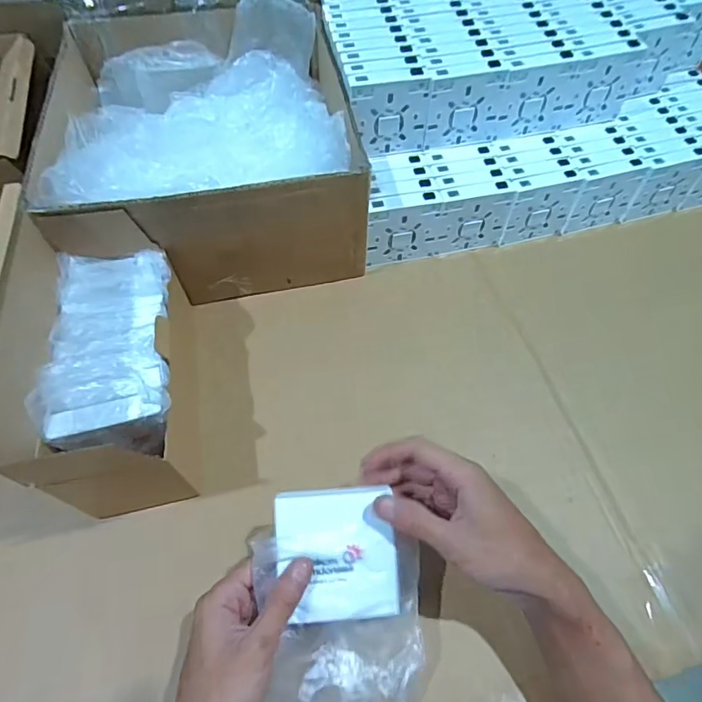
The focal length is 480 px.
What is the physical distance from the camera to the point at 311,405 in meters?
0.479

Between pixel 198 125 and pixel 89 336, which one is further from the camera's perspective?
pixel 198 125

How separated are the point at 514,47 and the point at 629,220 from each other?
0.896ft

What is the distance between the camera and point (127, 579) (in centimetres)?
40.7

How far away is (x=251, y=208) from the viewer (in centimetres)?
44.5

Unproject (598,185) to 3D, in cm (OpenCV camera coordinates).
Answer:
(29.6, -19.8, 55.8)

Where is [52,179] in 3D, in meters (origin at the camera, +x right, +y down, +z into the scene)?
(-0.279, -0.161, 0.453)

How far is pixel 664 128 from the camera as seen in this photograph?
1.947ft

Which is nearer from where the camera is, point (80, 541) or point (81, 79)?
point (80, 541)

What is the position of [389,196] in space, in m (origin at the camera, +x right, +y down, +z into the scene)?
(0.043, -0.171, 0.524)

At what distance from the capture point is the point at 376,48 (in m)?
0.516

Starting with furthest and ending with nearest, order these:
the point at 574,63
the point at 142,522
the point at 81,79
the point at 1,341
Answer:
the point at 81,79
the point at 574,63
the point at 142,522
the point at 1,341

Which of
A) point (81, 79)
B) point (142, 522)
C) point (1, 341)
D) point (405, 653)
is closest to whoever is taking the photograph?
point (405, 653)

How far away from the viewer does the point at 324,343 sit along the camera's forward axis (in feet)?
1.691

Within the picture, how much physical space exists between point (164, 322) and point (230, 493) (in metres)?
0.164

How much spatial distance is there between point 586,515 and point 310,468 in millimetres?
256

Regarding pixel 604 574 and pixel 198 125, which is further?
pixel 198 125

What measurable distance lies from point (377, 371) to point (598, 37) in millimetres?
461

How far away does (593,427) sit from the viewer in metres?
0.472

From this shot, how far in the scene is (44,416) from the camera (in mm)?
363

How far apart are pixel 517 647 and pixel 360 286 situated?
1.254ft

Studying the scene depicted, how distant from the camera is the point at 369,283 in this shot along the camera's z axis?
0.565 meters

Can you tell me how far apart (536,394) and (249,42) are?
1.820 ft
